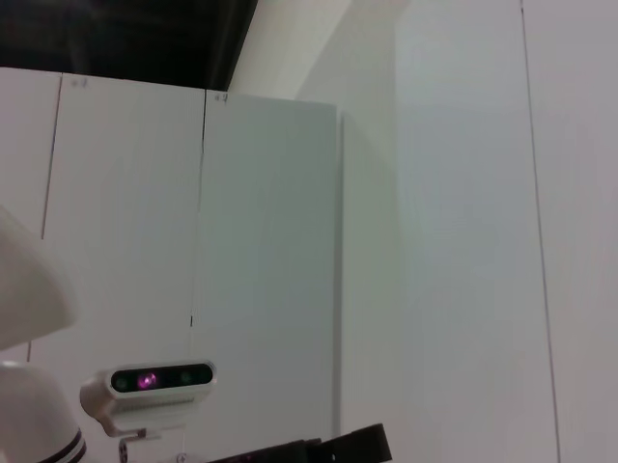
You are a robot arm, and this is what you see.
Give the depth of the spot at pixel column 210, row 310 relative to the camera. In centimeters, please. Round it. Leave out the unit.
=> 133
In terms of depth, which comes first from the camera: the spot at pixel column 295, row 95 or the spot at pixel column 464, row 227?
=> spot at pixel column 464, row 227
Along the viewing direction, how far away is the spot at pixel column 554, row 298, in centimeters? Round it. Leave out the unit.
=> 67
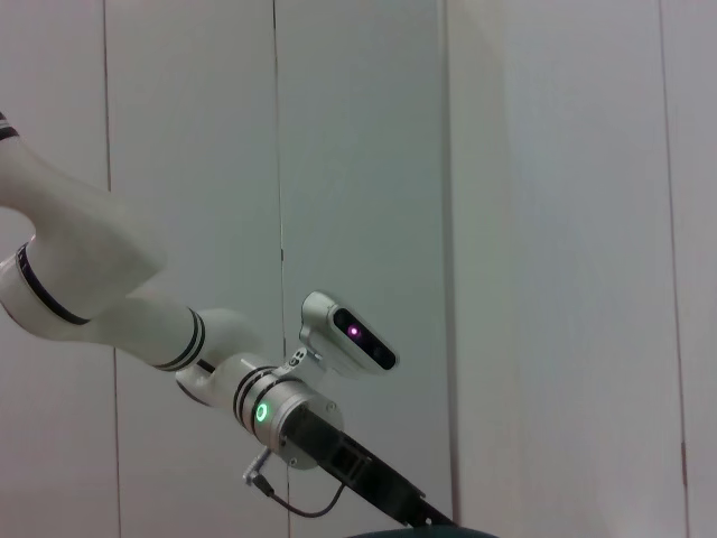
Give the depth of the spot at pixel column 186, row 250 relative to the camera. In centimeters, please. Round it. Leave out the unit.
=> 135
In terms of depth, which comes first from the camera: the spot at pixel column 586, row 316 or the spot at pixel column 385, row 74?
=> spot at pixel column 586, row 316
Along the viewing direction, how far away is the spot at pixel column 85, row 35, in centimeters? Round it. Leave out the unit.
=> 138
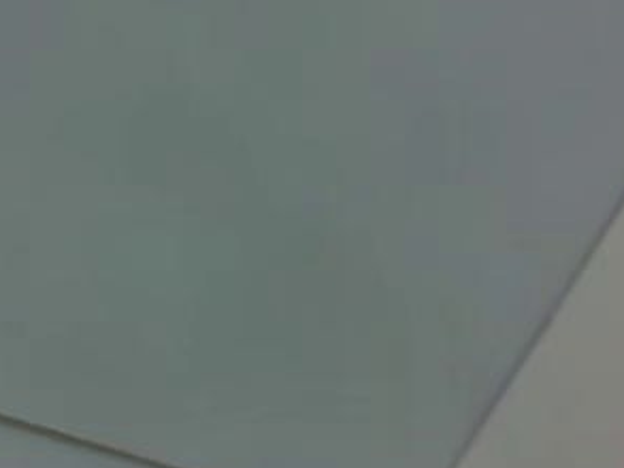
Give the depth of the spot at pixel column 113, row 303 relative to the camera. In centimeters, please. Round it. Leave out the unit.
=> 41
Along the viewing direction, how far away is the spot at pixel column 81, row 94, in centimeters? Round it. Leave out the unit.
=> 37
